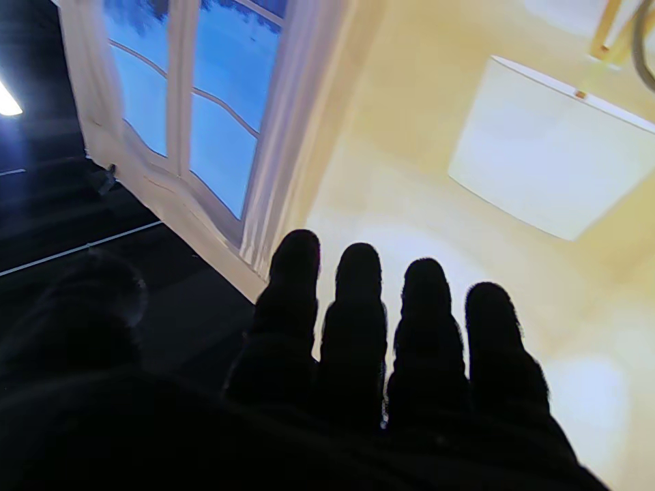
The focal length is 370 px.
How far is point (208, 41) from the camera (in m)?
0.69
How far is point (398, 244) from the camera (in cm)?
63.8
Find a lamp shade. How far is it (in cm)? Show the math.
Location: (548, 151)
Endpoints: (468, 116), (630, 192)
Span in the image = √((630 − 468)² + (192 − 116)²) = 179 px
Real span ≈ 22.2 cm
Distance = focal length × real span / span in the image = 370 × 22.2 / 179 = 45.9 cm
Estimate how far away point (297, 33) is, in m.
0.56
